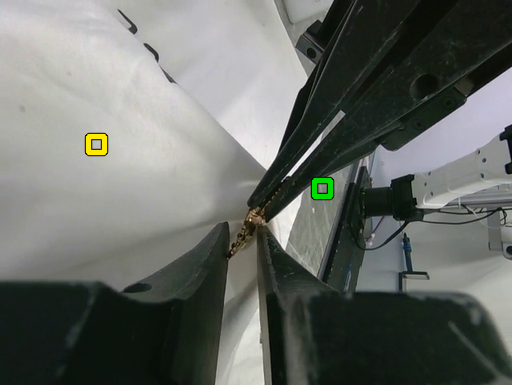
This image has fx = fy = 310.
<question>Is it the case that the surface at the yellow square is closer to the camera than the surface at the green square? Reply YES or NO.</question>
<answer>YES</answer>
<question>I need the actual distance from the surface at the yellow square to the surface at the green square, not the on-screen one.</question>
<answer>Close to 419 millimetres.</answer>
